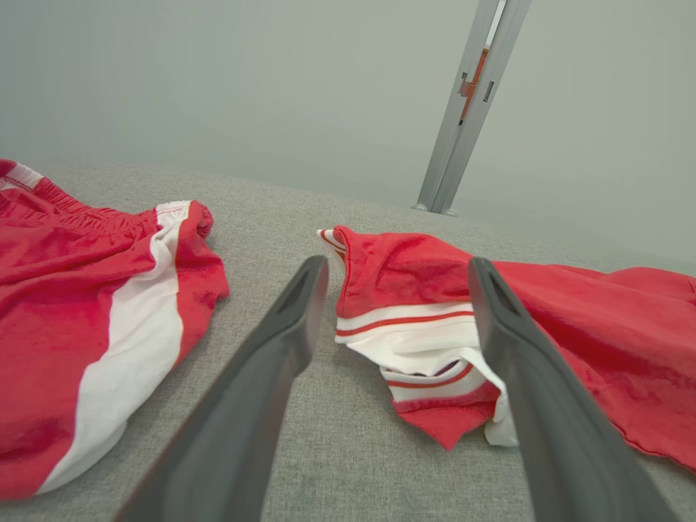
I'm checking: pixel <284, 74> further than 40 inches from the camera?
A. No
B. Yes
A.
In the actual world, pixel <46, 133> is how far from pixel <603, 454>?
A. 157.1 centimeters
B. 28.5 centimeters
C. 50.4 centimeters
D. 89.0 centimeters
D.
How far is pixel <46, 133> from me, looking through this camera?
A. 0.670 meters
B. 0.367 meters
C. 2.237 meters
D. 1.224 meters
A.
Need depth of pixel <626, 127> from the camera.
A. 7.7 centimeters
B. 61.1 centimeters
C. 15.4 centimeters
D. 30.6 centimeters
B.
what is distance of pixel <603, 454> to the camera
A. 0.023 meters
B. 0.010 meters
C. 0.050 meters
C.
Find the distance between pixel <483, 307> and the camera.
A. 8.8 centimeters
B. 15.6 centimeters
A.
